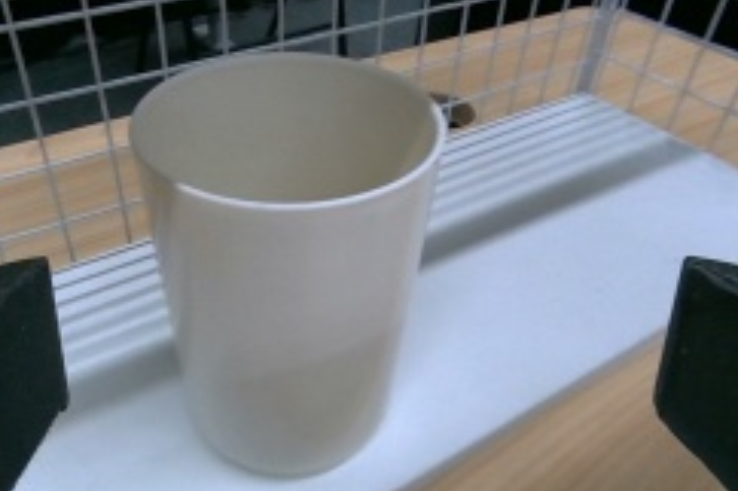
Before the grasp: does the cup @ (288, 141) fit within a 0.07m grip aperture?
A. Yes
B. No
A. Yes
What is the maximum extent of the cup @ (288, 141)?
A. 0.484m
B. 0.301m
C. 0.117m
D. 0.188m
C. 0.117m
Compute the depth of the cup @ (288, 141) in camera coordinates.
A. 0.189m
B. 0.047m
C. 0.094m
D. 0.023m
A. 0.189m
